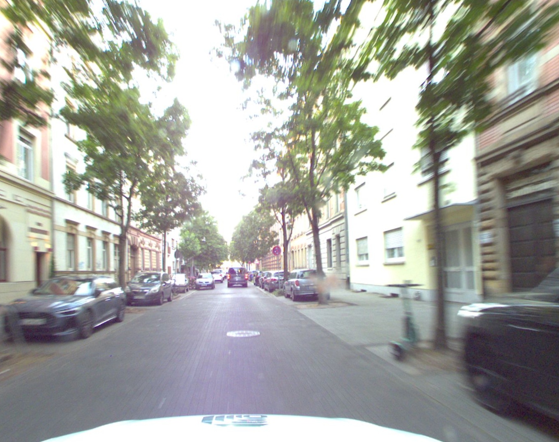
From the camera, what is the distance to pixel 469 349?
4.56 meters

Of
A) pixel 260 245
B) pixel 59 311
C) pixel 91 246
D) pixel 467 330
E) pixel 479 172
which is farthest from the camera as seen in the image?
pixel 260 245

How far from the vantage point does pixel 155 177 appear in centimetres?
1759

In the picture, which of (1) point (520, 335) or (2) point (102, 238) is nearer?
(1) point (520, 335)

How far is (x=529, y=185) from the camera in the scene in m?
11.9

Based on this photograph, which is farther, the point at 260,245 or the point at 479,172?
the point at 260,245

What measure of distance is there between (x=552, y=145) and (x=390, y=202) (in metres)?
8.96

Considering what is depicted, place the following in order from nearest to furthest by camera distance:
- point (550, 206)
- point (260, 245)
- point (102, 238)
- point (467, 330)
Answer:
1. point (467, 330)
2. point (550, 206)
3. point (102, 238)
4. point (260, 245)

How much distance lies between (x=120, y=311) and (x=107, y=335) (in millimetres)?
2972

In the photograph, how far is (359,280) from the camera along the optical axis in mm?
22763

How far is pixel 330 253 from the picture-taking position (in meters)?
30.3

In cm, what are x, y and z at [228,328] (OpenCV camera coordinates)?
(-134, 264, 968)

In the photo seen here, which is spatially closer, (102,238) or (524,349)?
(524,349)

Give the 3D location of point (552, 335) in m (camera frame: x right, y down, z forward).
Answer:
(2.11, 0.92, 3.42)

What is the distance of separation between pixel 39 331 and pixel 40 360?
6.09ft

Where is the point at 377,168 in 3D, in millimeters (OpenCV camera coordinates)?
(3526, -1880, 16063)

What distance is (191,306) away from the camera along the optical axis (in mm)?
15949

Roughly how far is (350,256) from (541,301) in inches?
825

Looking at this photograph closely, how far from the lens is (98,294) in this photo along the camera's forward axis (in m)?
9.88

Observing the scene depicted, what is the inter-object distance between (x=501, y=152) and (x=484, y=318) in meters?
7.85

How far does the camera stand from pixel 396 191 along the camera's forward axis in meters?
17.9

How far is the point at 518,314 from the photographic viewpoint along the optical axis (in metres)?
3.78

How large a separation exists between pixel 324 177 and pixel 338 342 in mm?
10775
